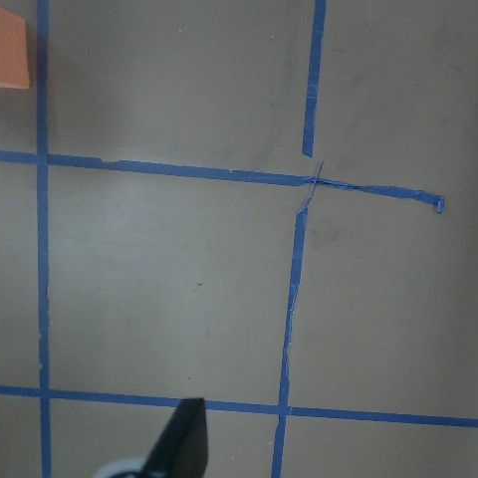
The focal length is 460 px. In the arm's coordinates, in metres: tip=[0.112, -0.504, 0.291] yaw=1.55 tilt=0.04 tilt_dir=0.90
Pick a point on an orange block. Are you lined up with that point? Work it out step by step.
Orange block: pixel (7, 29)
Where the gripper would land: (315, 262)
Gap right in the picture ≈ -0.248 m
Gap up in the picture ≈ 0.208 m
Picture right, in the arm's axes = (cos(yaw), sin(yaw)) = (cos(1.55), sin(1.55)) = (0.021, 1.000)
Picture up, in the arm's axes = (-sin(yaw), cos(yaw)) = (-1.000, 0.021)
Move = gap right * picture right + gap up * picture up = -0.248 * (0.021, 1.000) + 0.208 * (-1.000, 0.021) = (-0.213, -0.244) m
Goal = tip + move = (0.112, -0.504) + (-0.213, -0.244) = (-0.101, -0.748) m
Length of the move = sqrt((-0.213)^2 + (-0.244)^2) = 0.324 m
Lined up (within 0.02 m)? 0.324 >= 0.02, so no
